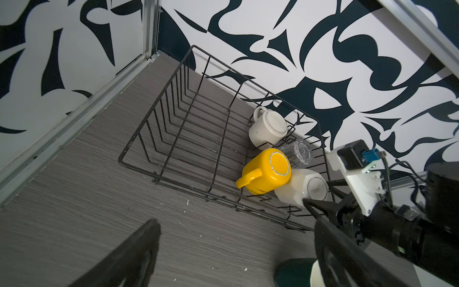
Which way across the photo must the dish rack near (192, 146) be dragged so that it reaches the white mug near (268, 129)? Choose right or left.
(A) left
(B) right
B
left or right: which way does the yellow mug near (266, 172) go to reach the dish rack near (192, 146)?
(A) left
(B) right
A
